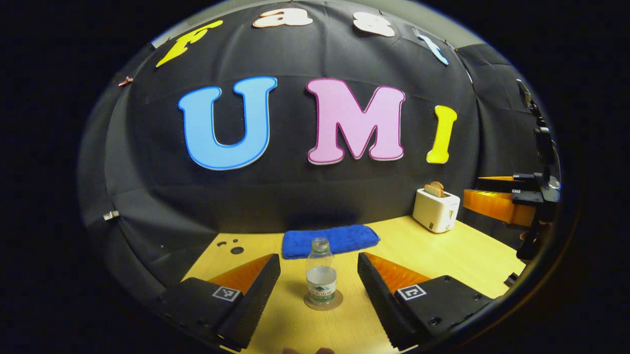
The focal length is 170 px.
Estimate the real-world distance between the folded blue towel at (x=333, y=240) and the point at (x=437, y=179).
About 0.560 m apart.

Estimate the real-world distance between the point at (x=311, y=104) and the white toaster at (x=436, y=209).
About 0.615 m apart.

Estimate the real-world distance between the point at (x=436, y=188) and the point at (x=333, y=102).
About 0.562 m apart.

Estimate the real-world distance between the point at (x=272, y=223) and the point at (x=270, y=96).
About 0.484 m apart.

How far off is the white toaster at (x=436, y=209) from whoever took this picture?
Looks like 0.487 m.

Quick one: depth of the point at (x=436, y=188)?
Close to 0.544 m.

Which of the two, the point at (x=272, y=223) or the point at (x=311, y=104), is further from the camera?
The point at (x=272, y=223) is more distant.

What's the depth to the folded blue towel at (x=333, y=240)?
I'd say 0.529 m.

